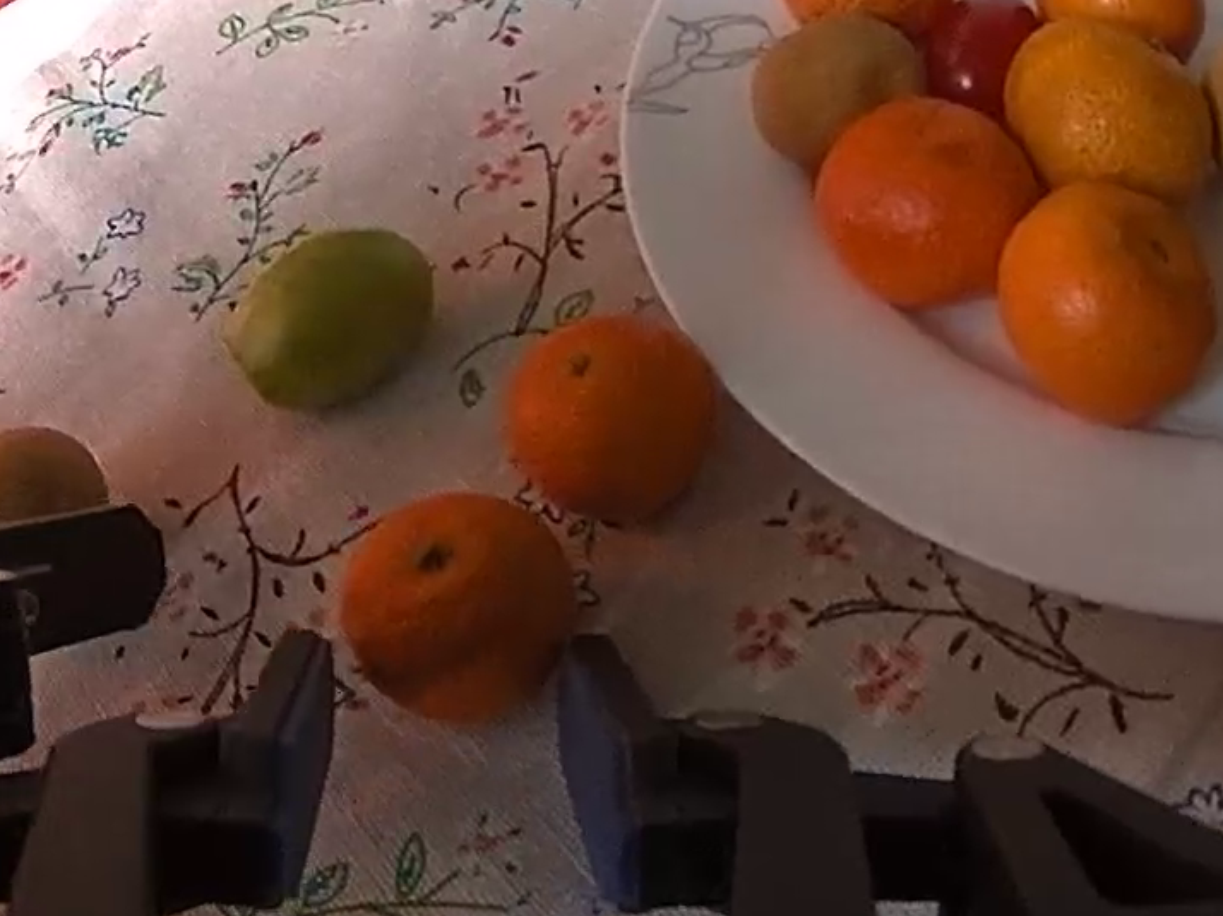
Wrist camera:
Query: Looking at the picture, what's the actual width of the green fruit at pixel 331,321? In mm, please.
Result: 36 millimetres
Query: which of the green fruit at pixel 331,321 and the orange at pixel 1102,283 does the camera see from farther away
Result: the green fruit
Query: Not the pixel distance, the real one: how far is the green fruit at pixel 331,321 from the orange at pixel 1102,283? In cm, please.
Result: 11.8 centimetres
